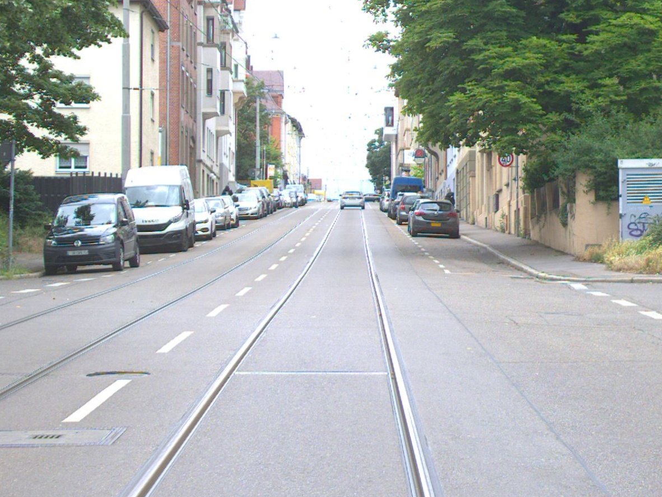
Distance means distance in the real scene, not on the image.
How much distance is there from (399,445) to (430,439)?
0.39 meters

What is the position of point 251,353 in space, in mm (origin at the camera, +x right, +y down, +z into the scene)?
(-792, 1032, 19141)

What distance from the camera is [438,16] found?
53.4 m

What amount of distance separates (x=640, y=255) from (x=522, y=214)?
29.2m

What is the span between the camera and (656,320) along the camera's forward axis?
1000 inches

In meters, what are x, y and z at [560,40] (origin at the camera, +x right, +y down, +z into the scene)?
(6.03, -5.45, 50.42)

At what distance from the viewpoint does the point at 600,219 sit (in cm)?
4874

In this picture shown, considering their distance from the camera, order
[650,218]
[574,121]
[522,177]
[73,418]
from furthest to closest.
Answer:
1. [522,177]
2. [574,121]
3. [650,218]
4. [73,418]

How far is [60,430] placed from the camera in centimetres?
1283

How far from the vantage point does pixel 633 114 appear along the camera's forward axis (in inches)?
1971

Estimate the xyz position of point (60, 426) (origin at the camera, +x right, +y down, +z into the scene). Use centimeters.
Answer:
(-182, 119, 1304)

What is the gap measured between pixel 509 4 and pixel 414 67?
7602mm

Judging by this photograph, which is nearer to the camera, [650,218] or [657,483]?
[657,483]

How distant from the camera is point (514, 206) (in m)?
75.3

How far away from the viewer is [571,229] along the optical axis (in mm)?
53520

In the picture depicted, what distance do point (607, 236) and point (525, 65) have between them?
5.17 m

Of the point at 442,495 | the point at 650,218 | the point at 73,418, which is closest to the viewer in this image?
the point at 442,495

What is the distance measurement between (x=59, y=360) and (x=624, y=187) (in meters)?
31.9

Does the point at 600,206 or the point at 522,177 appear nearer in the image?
the point at 600,206

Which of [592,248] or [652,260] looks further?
[592,248]

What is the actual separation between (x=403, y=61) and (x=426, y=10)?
13.6ft

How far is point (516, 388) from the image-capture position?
15.9 meters

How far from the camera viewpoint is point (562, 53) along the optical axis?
168 ft
